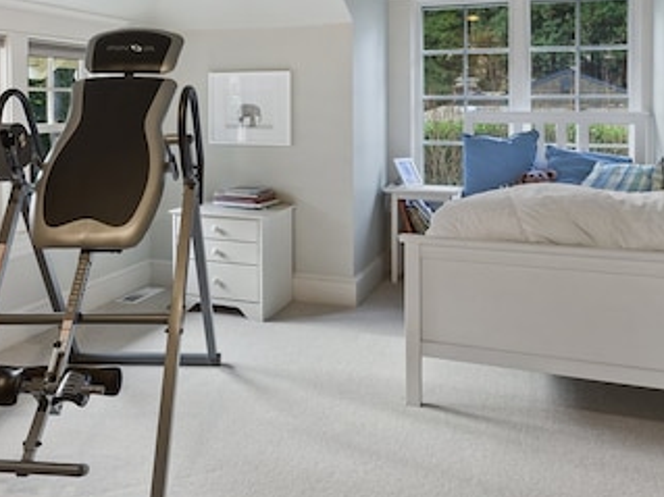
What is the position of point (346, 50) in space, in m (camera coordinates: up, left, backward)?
(1.21, -0.08, -4.34)

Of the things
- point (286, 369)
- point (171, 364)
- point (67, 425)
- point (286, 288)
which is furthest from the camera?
point (286, 288)

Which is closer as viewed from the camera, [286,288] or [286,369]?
[286,369]

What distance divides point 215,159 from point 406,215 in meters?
1.34

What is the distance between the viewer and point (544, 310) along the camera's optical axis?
9.09 ft

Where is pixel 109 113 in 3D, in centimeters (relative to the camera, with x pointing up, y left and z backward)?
(50, 82, -258)

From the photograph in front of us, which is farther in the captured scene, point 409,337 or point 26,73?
point 26,73

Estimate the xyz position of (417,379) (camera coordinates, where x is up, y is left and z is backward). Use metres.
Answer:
(-0.52, -0.34, -2.95)

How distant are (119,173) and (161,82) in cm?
42

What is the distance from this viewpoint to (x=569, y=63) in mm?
4939

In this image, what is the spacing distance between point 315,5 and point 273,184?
114 centimetres

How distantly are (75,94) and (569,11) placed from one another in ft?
11.7

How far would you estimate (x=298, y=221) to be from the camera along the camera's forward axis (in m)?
4.59

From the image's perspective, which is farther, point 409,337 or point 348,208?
point 348,208

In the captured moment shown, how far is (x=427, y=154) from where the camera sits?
5297 mm

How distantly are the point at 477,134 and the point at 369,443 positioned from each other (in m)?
3.07

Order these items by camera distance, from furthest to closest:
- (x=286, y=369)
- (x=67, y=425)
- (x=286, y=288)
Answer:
(x=286, y=288)
(x=286, y=369)
(x=67, y=425)

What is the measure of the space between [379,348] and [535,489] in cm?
143

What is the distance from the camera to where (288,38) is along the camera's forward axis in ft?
14.5

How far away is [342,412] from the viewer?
2882 millimetres

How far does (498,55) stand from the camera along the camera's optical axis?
16.6ft

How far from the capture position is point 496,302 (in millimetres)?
2831

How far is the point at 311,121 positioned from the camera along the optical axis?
4461 millimetres
